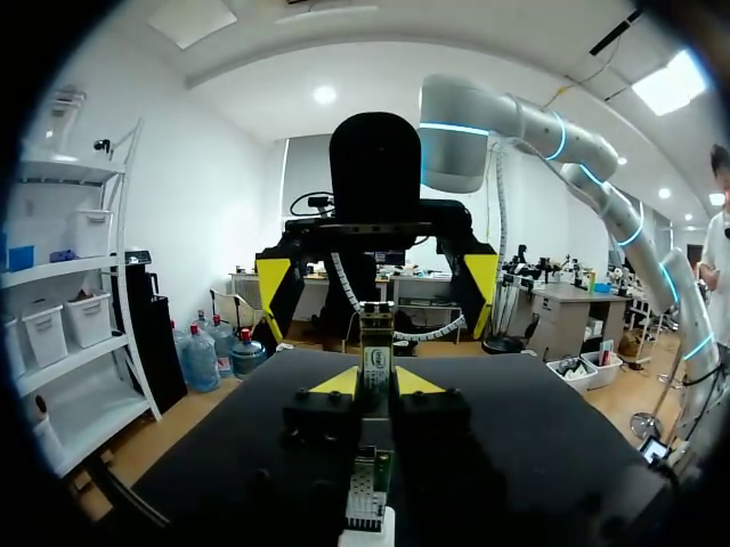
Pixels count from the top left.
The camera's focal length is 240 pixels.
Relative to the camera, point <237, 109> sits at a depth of 180.1 centimetres.
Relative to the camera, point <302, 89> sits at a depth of 168.0 centimetres.
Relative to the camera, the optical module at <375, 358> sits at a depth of 9.7 centimetres.
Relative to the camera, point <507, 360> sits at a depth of 51.7 centimetres.
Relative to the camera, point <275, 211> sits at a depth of 295.4 centimetres.
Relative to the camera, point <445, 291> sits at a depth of 270.7 centimetres.
